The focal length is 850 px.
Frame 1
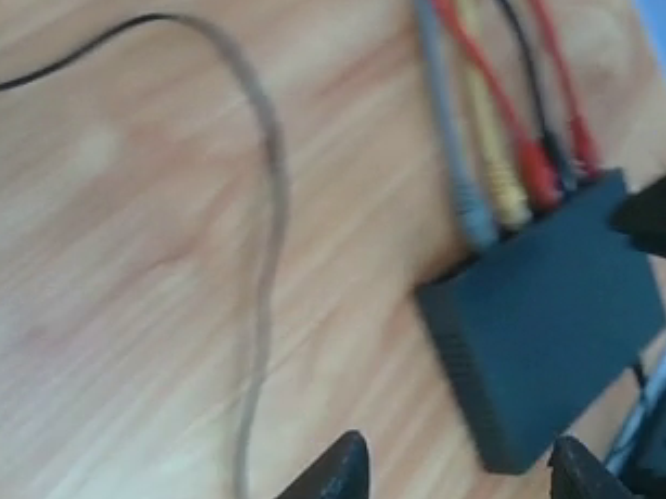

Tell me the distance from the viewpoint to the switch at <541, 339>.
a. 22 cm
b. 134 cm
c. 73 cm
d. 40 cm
d
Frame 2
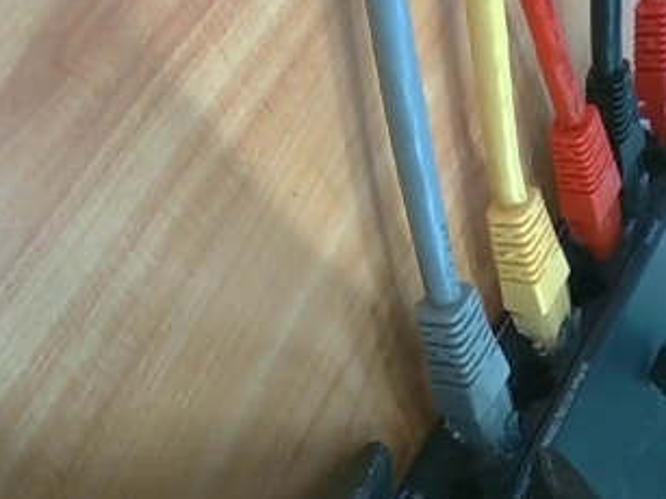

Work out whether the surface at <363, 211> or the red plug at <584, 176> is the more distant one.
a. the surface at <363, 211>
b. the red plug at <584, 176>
b
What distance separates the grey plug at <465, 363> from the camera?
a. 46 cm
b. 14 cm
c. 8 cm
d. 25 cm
b
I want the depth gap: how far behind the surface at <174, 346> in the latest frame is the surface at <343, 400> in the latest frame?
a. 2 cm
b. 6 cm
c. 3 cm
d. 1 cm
c
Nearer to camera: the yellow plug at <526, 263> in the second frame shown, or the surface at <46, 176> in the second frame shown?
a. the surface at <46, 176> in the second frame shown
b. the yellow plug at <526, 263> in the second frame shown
a
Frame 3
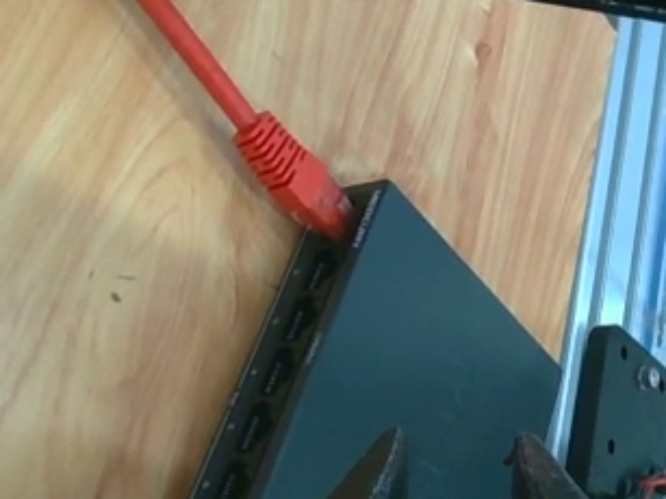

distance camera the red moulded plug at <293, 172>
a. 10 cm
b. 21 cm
b
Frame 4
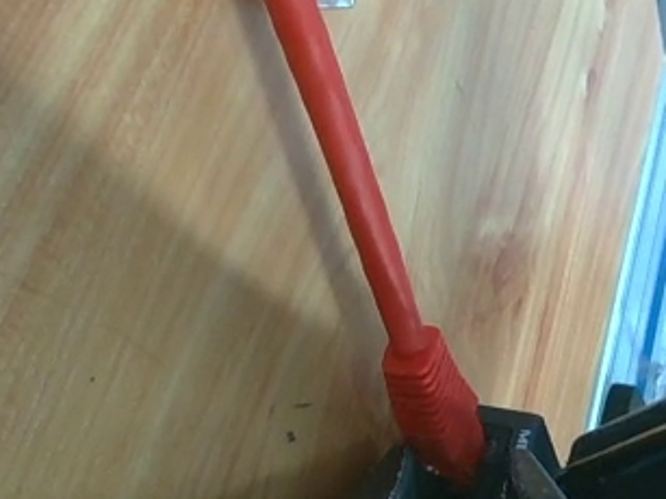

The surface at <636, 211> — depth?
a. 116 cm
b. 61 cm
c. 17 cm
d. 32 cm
d
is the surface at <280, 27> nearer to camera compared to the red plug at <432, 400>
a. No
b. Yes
b
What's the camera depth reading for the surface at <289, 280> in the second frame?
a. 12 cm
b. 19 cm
a
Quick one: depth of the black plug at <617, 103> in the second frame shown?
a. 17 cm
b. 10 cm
a
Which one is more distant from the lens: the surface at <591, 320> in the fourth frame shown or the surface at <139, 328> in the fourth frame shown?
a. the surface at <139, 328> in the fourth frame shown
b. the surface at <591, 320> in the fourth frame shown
b
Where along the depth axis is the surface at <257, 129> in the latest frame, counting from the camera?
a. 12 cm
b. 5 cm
a
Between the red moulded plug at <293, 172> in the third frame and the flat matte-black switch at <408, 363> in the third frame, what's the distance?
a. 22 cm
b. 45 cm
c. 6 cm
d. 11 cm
c
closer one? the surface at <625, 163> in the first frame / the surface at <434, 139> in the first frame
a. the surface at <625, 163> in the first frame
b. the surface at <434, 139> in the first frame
b
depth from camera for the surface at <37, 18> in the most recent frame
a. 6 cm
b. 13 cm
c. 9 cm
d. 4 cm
c
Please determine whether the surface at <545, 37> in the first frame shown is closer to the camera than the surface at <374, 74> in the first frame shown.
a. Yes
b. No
b
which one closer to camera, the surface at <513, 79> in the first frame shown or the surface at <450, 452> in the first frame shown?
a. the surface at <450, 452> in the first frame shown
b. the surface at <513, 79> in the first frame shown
a
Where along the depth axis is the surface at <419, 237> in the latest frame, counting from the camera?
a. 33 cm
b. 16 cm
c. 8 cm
b
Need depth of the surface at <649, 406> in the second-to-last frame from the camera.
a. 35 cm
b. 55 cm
a
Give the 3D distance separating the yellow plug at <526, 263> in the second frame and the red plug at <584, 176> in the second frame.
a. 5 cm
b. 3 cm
b
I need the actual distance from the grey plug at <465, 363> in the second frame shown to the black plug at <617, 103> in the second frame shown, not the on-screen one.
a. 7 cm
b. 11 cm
a
